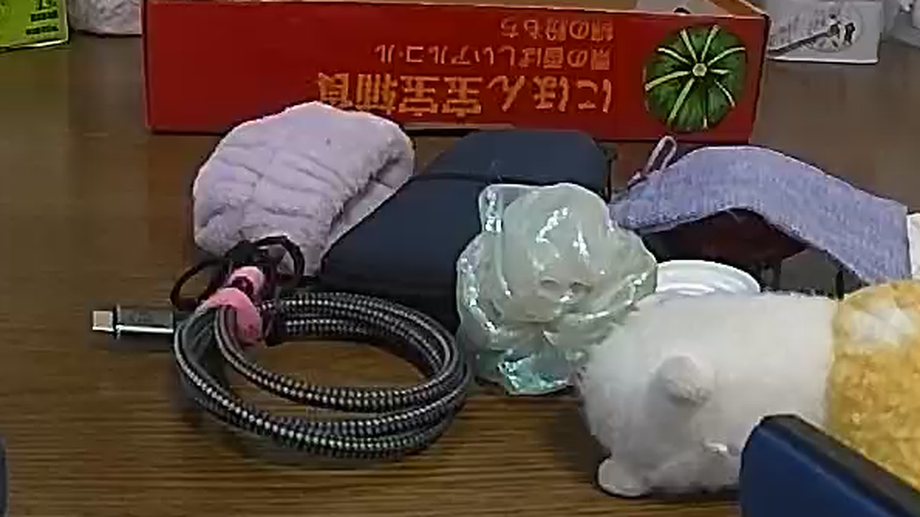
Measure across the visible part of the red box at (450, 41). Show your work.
Actual size ≈ 32.4 cm
Opposite edges: (144, 36), (764, 47)
Apparent size = √((764 − 144)² + (47 − 36)²) = 620 px
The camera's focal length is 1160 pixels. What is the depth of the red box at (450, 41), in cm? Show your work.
Distance = focal length × actual size / apparent size = 1160 × 32.4 / 620 = 60.6 cm
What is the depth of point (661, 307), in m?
0.303
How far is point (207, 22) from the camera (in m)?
0.572
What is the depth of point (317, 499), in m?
0.296
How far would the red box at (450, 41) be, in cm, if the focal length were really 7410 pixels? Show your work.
Distance = focal length × actual size / apparent size = 7410 × 32.4 / 620 = 387.2 cm
